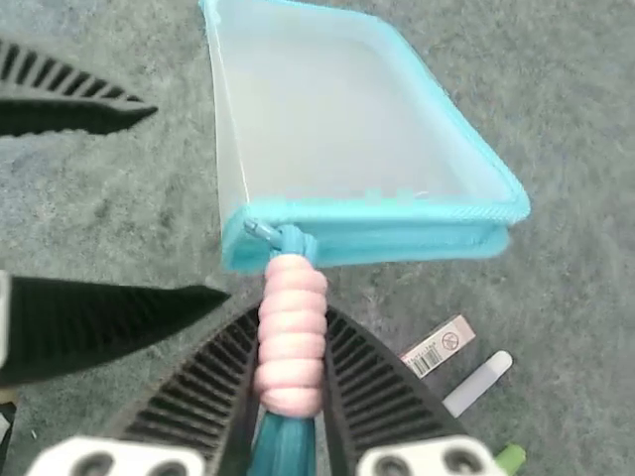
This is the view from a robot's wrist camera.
Quick one: the white tube located at (478, 382) nearer the lens than the surface at (284, 237)? Answer yes or no. no
Please tell me the depth of the labelled eraser located at (437, 347) as seen from the camera. (Unit: m) Leave out the unit. 0.267
Report the depth value at the surface at (141, 440). (Unit: m) Leave out the unit. 0.080
